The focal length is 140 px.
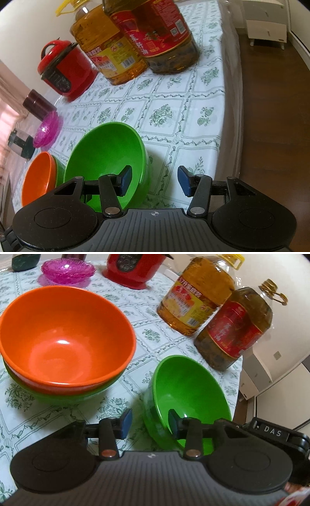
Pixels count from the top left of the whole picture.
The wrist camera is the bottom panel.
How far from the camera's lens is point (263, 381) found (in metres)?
1.222

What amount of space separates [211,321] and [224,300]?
0.088 metres

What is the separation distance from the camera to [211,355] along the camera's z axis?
0.422 meters

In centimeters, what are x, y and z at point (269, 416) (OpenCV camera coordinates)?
(120.6, 40.6, 106.0)

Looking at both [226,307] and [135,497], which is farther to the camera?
[226,307]

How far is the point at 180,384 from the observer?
0.741ft

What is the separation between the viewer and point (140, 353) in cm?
29.2

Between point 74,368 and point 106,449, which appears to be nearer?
point 106,449

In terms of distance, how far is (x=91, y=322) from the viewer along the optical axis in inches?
7.18

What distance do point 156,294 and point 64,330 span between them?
20.06 inches

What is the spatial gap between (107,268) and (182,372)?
0.558m

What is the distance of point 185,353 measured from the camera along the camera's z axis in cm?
38.1

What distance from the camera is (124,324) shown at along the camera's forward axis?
0.167 metres

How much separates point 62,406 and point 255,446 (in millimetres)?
197

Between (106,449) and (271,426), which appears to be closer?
(106,449)

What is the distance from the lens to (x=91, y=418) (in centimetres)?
17.0

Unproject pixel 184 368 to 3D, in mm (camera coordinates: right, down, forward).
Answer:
(49, -12, 214)
